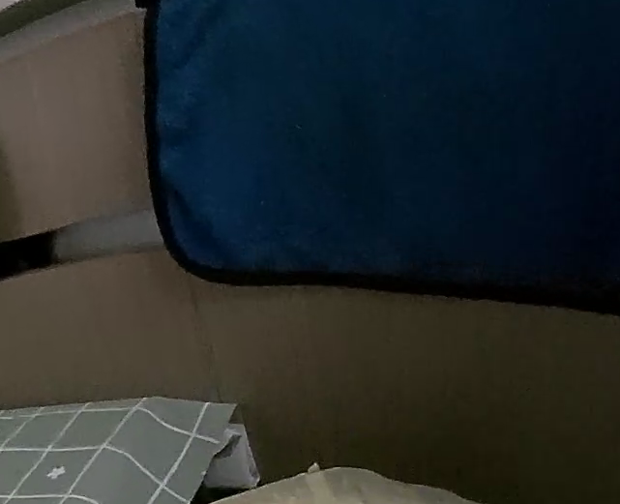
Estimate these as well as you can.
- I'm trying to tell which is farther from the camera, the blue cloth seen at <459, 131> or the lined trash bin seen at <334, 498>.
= blue cloth
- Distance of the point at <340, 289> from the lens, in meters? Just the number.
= 0.361
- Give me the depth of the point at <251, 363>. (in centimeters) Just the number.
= 38.9
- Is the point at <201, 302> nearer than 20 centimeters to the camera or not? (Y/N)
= N
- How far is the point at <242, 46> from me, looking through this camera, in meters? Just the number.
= 0.321
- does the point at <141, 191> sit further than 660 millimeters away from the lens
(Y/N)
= N
